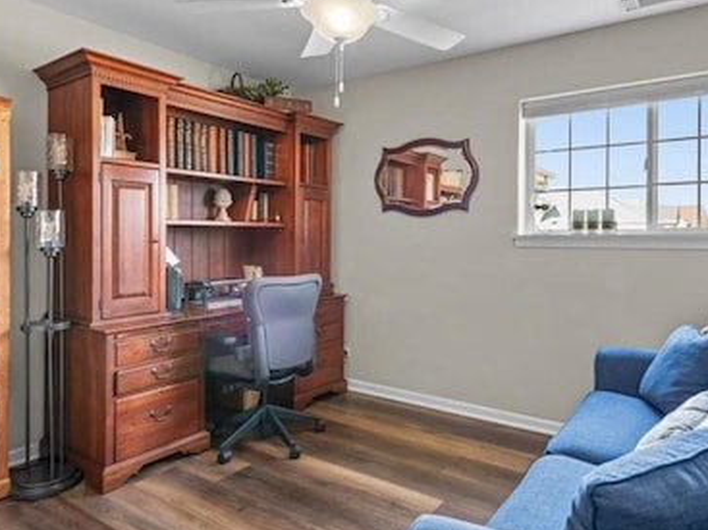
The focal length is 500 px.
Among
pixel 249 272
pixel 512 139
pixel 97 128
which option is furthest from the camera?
pixel 249 272

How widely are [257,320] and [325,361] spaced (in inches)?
44.8

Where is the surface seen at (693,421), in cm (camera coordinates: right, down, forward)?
(80, 36, 111)

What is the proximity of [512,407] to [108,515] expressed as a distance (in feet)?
7.33

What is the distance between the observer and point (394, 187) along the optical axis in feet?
12.2

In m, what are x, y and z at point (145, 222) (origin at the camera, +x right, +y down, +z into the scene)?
(-1.09, -0.23, 2.81)

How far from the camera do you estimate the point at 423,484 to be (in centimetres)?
248

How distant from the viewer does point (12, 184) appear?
288cm

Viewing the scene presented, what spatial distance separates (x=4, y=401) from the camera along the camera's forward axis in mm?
2507

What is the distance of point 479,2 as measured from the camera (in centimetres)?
250

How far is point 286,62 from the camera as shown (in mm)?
3579

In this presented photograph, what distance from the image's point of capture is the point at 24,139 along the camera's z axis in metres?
2.84

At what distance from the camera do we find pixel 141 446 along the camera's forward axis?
2697 millimetres

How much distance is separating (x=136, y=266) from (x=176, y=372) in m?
0.61

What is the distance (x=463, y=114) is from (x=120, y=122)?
82.3 inches

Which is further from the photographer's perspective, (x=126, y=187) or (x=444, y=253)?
(x=444, y=253)

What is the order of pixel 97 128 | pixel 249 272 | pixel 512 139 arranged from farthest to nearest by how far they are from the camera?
pixel 249 272
pixel 512 139
pixel 97 128

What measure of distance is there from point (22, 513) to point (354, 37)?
8.07ft

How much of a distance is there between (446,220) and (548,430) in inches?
58.8

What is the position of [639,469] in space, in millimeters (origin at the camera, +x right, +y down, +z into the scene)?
(504, 357, 849)

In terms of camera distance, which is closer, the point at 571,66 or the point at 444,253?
the point at 571,66

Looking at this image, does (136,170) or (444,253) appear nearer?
(136,170)

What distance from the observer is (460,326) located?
340cm
